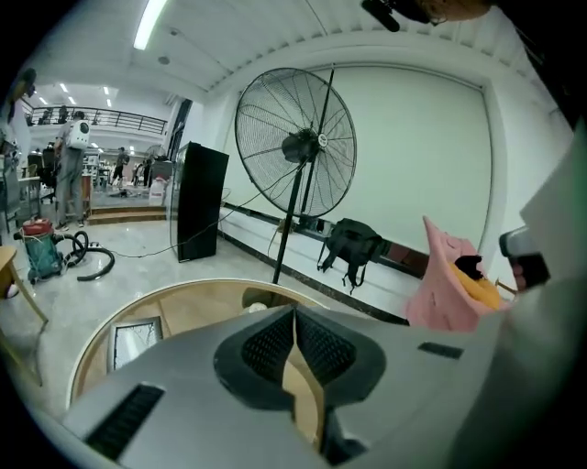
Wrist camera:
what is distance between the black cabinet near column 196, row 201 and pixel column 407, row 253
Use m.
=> That's roughly 1.984 meters.
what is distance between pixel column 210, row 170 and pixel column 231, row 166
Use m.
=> That's roughly 1.168 meters.
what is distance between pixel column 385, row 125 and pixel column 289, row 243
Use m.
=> That's roughly 1.503 meters.
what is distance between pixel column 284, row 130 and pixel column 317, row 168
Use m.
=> That's roughly 0.277 meters.
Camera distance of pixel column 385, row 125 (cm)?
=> Looks like 93.9 centimeters.
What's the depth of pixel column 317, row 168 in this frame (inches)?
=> 29.4 inches.
